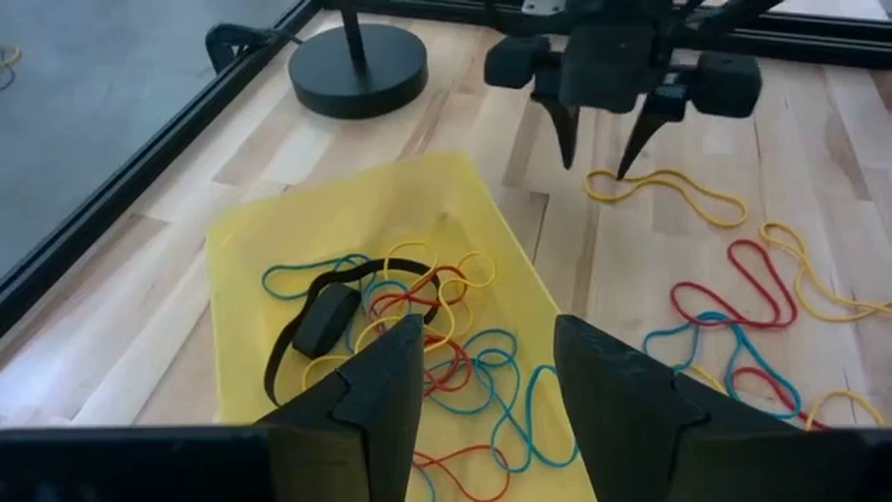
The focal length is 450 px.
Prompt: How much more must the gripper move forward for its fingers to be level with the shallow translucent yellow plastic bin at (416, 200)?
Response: 257 mm

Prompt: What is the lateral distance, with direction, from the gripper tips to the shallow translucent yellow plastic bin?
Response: left by 38 mm

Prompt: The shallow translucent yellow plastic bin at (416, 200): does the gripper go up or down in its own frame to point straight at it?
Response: down

